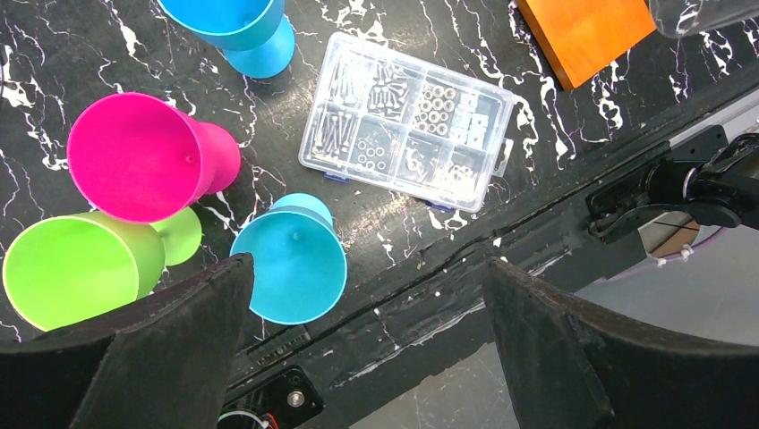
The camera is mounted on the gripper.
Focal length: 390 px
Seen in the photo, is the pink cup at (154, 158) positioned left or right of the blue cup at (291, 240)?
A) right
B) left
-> B
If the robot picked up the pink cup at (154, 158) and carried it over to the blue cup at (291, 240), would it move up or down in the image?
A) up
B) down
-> B
